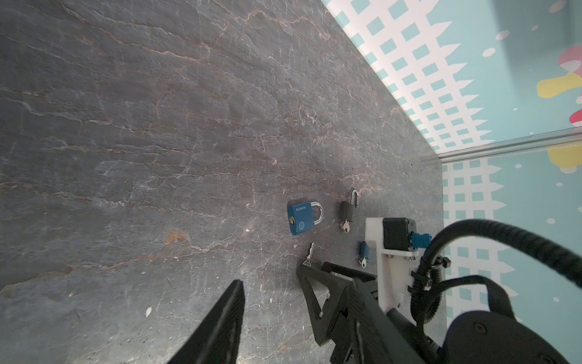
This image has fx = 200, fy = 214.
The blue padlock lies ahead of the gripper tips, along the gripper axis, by 17 cm.
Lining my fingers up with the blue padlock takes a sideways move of 1 cm to the right.
